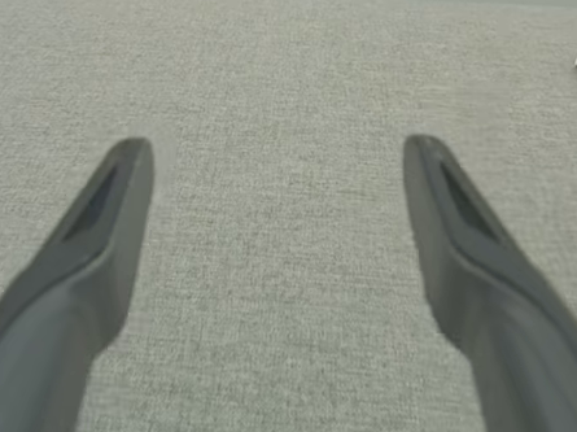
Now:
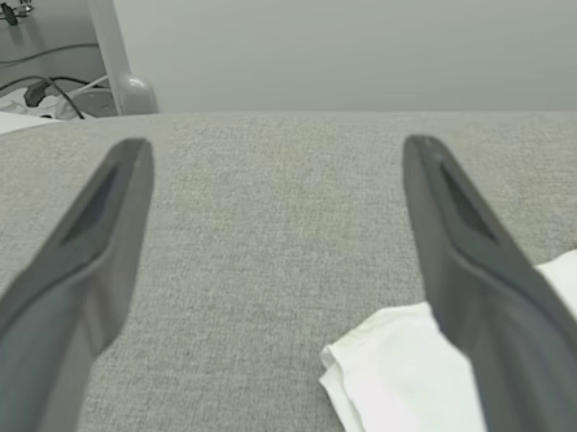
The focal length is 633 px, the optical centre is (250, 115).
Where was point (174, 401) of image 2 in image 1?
[93, 163]
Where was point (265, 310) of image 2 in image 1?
[174, 108]
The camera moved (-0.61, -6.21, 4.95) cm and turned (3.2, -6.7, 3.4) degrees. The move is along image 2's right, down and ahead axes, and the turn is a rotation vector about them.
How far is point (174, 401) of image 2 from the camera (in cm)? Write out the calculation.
Same point in image 1: (93, 163)
Lens distortion: small
Without the rotation = (93, 163) rotated by (-3.2, 6.7, -3.4) degrees = (173, 204)
Disparity in y = 204 − 401 = -197 px
Pixels from centre = 204 − 115 = 89 px
Depth = (focal length × move down − pixels from centre × move ahead) / disparity = (633 × (-6.21) − 89 × 4.95) / (-197) = (-3930.93 − 440.55) / (-197) = -4371.48 / (-197) = 22.2 cm
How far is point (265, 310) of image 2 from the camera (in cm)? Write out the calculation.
Same point in image 1: (174, 108)
Lens distortion: small
Without the rotation = (174, 108) rotated by (-3.2, 6.7, -3.4) degrees = (249, 146)
Disparity in y = 146 − 310 = -164 px
Pixels from centre = 146 − 115 = 31 px
Depth = (focal length × move down − pixels from centre × move ahead) / disparity = (633 × (-6.21) − 31 × 4.95) / (-164) = (-3930.93 − 153.45) / (-164) = -4084.38 / (-164) = 24.9 cm
